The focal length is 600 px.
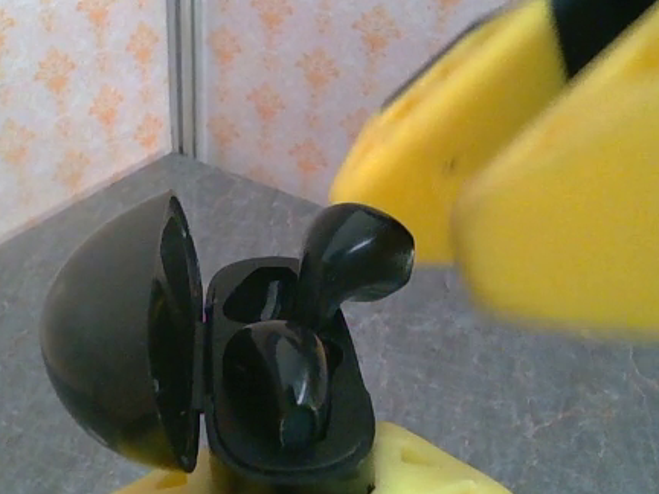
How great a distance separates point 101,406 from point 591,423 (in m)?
0.56

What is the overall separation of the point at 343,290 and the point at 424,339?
531mm

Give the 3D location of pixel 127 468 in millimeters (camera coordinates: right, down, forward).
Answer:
(-152, 167, 438)

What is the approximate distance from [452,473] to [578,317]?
2.5 centimetres

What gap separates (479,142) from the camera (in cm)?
11.8

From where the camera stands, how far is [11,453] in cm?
43.4

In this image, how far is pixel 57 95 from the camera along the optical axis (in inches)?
26.20

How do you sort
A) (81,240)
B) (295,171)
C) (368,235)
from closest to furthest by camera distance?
(368,235)
(81,240)
(295,171)

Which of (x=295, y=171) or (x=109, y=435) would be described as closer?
(x=109, y=435)

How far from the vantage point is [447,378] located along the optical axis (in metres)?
0.56

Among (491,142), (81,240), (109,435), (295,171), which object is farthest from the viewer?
(295,171)

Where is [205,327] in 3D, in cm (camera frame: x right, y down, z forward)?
(-1.8, 1.2, 8.5)

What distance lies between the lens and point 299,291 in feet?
0.28

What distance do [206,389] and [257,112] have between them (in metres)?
0.79

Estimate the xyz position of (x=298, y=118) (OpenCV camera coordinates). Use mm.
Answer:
(-43, -172, 803)

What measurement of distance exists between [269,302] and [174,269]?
2.3 centimetres

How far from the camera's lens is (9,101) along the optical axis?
61.3 centimetres

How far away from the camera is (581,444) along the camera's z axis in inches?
20.37

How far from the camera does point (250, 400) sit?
6.9 centimetres

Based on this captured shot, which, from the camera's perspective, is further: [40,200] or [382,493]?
[40,200]

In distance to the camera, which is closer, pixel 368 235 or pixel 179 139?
pixel 368 235

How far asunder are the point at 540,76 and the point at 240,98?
0.75 meters

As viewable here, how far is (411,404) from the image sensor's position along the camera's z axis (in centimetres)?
52.8
